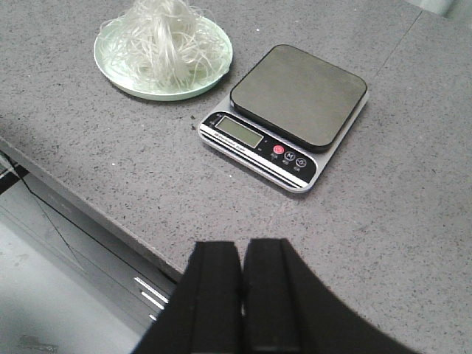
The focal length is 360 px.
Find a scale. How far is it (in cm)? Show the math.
Location: (282, 122)
Edges: (239, 82), (338, 145)
Apparent span = sqrt((338 - 239)**2 + (145 - 82)**2) = 117 px
Physical span ~ 14.0 cm
Depth = focal length * physical span / apparent span = 360 * 14.0 / 117 = 43.1 cm
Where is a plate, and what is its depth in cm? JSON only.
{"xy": [133, 86], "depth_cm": 45.6}
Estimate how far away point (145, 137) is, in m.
0.427
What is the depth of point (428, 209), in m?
0.409
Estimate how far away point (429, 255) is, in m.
0.375
